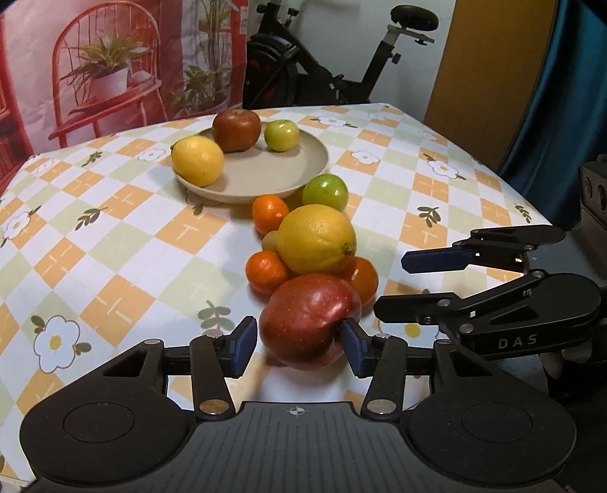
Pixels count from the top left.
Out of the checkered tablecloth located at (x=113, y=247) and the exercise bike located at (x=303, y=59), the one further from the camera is the exercise bike.
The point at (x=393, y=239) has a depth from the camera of 11.2 in.
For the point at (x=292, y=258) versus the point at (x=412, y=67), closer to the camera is the point at (x=292, y=258).
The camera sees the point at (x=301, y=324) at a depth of 5.8 in.
